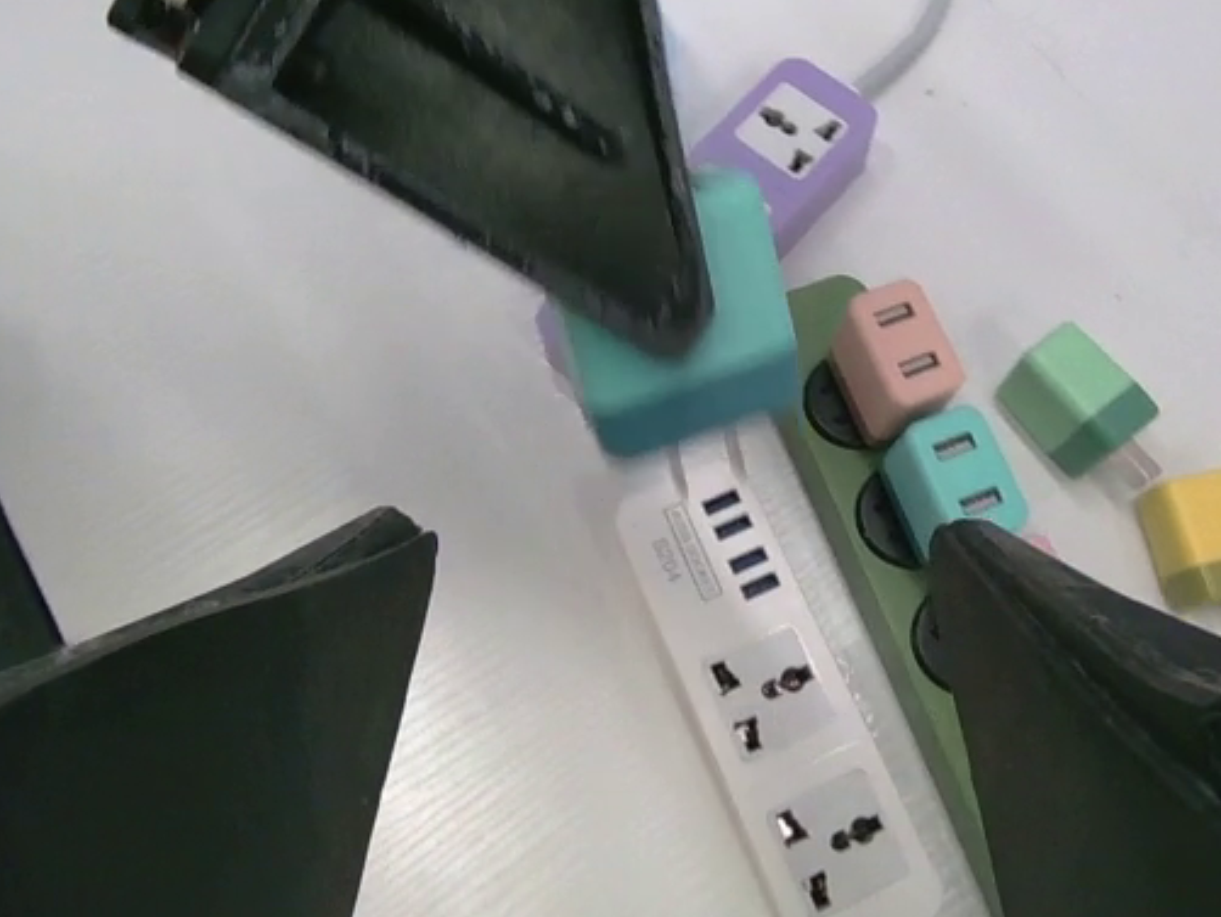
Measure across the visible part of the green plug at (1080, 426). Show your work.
Real size ~ 4.1 cm
Edges: (1049, 458), (1130, 377)
Size in the image = sqrt((1130 - 1049)**2 + (458 - 377)**2) = 115 px
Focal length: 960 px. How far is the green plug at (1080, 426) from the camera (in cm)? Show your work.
Distance from the camera = focal length * real size / size in the image = 960 * 4.1 / 115 = 34.2 cm
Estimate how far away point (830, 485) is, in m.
0.330
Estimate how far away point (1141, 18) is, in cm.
43.2
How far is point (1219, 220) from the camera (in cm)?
39.7
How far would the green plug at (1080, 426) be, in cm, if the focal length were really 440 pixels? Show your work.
Distance from the camera = focal length * real size / size in the image = 440 * 4.1 / 115 = 15.7 cm
